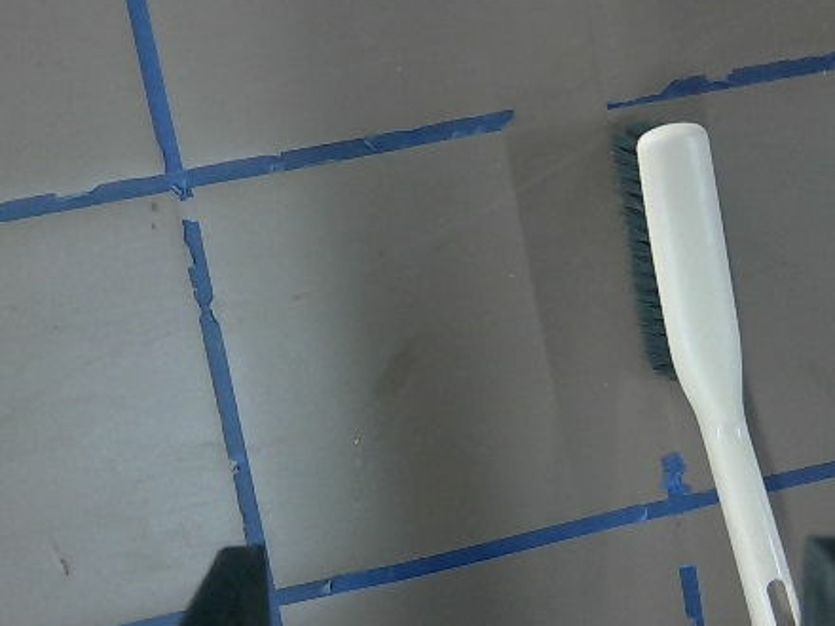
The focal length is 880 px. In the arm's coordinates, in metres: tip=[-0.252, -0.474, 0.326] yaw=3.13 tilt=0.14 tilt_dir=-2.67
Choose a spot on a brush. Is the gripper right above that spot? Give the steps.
Brush: pixel (668, 184)
Where the gripper would land: (414, 326)
Gap right in the image ≈ 0.127 m
Gap up in the image ≈ 0.074 m
Image right, in the arm's axes = (cos(yaw), sin(yaw)) = (cos(3.13), sin(3.13)) = (-1.000, 0.012)
Image up, in the arm's axes = (-sin(yaw), cos(yaw)) = (-0.012, -1.000)
Move = gap right * image right + gap up * image up = 0.127 * (-1.000, 0.012) + 0.074 * (-0.012, -1.000) = (-0.128, -0.072) m
Target = tip + move = (-0.252, -0.474) + (-0.128, -0.072) = (-0.380, -0.546) m
Distance to move = sqrt((-0.128)^2 + (-0.072)^2) = 0.147 m
Lined up (within 0.02 m)? 0.147 >= 0.02, so no
